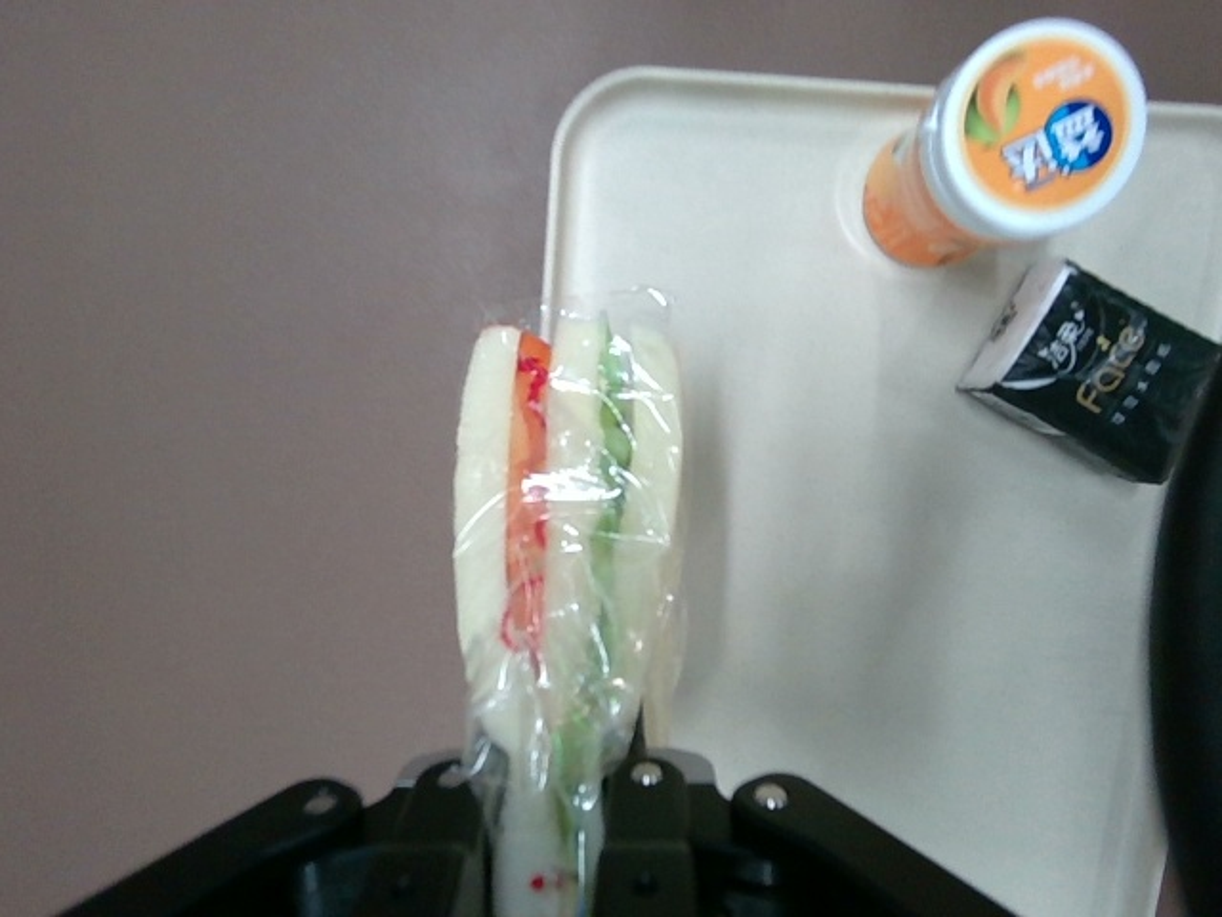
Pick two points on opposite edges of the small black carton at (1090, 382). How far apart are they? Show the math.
Physical size ≈ 5.2 cm
Endpoints: (1061, 437), (1136, 300)
Size in the image = √((1136 - 1061)² + (437 - 300)²) = 156 px
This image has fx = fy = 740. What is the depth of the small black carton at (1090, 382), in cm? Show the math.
Depth = focal length · physical size / size in the image = 740 · 5.2 / 156 = 24.7 cm
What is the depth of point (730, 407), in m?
0.285
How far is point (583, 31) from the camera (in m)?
0.273
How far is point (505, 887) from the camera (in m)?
0.109
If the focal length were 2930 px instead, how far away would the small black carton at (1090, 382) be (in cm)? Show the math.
Depth = focal length · physical size / size in the image = 2930 · 5.2 / 156 = 97.7 cm
